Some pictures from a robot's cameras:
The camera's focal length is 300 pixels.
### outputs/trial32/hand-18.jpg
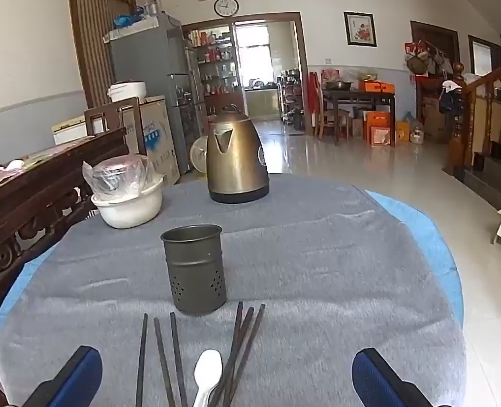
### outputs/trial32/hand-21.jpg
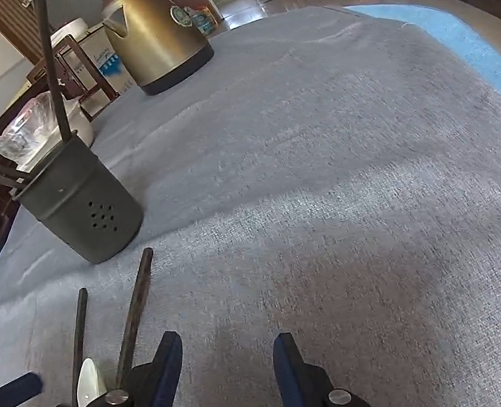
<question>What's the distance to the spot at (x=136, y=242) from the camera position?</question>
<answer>Roughly 0.25m</answer>
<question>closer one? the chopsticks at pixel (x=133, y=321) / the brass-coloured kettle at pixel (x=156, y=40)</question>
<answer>The chopsticks</answer>
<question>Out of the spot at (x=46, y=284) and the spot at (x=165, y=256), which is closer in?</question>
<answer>The spot at (x=165, y=256)</answer>
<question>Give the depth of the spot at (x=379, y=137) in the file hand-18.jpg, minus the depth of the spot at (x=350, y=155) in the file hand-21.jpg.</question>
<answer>3.74m</answer>
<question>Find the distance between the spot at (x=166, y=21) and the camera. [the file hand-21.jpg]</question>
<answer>Roughly 0.43m</answer>
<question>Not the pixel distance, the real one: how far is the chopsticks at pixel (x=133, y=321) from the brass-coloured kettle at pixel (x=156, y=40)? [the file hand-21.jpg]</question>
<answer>Roughly 0.44m</answer>
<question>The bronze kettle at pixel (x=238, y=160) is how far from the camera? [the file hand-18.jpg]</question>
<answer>Roughly 0.70m</answer>
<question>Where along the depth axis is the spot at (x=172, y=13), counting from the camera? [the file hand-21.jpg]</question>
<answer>Roughly 0.43m</answer>
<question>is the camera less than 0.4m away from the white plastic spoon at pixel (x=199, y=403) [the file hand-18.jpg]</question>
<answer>Yes</answer>
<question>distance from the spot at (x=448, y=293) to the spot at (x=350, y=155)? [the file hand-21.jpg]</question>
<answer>Roughly 0.11m</answer>
